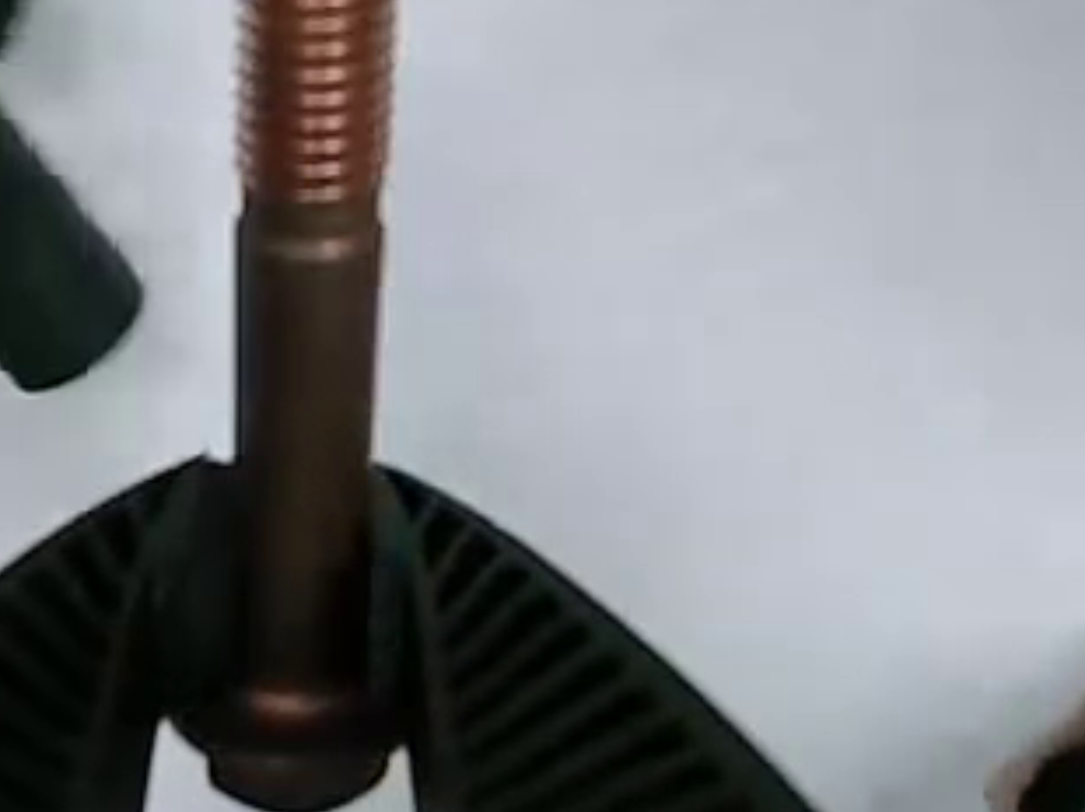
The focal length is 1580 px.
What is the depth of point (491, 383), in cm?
19.5
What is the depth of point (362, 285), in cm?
11.4
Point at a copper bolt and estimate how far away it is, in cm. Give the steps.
Pixel: (313, 152)
Opposite edges: (238, 268), (378, 273)
Size in the image = √((378 − 238)² + (273 − 268)²) = 140 px
Real size ≈ 1.0 cm
Depth = focal length × real size / size in the image = 1580 × 1.0 / 140 = 11.3 cm
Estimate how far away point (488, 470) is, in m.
0.202
